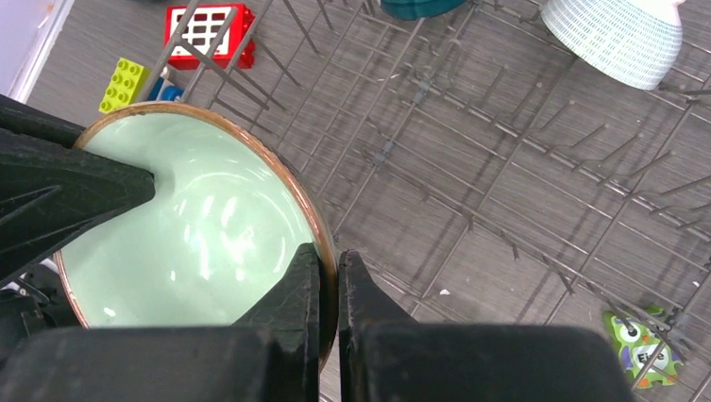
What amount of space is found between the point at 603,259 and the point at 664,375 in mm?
114

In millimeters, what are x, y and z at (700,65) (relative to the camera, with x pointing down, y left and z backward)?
(-132, -337, -410)

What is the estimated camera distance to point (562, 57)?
43.1cm

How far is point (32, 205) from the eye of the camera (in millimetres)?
129

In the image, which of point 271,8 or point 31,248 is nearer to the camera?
point 31,248

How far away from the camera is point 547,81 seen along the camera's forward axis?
43.2 cm

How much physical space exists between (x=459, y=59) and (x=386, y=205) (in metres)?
0.176

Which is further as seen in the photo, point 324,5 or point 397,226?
point 324,5

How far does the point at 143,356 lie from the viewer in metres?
0.032

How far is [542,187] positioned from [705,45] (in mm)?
204

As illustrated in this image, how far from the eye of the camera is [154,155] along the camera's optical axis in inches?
6.18

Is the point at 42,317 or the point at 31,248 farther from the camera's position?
the point at 42,317

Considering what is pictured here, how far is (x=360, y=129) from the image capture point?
0.459 meters

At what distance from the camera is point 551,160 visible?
42.6 cm

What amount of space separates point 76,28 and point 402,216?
48.9 centimetres

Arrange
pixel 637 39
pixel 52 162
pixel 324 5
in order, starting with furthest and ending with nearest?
pixel 324 5 > pixel 637 39 > pixel 52 162

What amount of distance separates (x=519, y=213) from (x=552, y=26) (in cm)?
18.0

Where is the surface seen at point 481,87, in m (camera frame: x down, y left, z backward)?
(-0.121, -0.134, -0.442)

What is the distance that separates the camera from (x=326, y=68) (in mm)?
469

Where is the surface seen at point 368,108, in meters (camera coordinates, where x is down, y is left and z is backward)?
(-0.103, -0.014, -0.454)

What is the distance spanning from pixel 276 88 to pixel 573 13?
303 mm

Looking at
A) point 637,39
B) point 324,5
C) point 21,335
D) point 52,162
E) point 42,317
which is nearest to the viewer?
point 52,162

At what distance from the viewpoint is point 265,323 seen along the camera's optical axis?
8.0 centimetres
